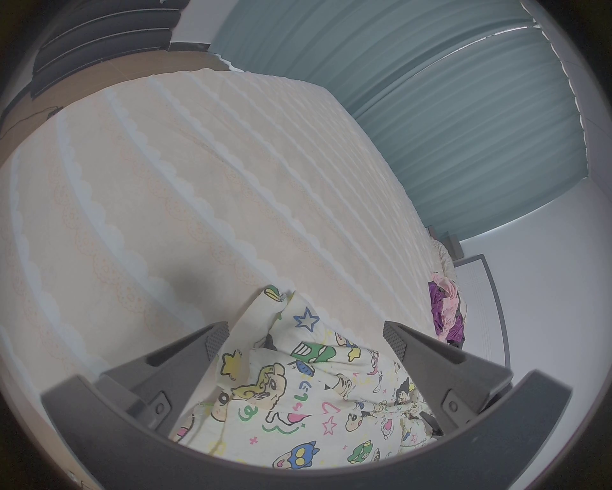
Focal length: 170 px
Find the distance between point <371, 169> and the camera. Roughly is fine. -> 60 centimeters
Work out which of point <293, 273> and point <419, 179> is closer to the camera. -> point <293, 273>
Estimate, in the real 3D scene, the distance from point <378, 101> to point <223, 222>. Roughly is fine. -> 149 centimeters
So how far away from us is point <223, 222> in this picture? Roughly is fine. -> 15 centimeters
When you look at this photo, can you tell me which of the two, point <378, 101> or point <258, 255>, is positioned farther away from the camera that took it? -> point <378, 101>
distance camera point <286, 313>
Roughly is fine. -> 15 centimeters
